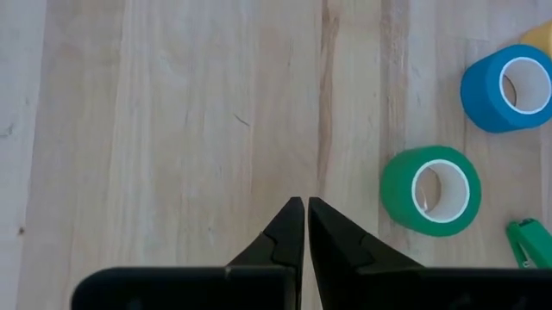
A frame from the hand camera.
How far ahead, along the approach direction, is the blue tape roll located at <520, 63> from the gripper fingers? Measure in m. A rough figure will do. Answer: It's 0.12 m.
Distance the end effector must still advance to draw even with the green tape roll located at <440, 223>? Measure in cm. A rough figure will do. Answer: Estimated 6 cm.
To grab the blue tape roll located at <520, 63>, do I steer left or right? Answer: For the blue tape roll located at <520, 63>, it's right.
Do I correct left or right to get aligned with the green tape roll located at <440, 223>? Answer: right
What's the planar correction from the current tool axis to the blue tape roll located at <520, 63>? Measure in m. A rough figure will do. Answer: The sideways and vertical offset from the gripper's axis to the blue tape roll located at <520, 63> is 0.17 m to the right and 0.05 m up.
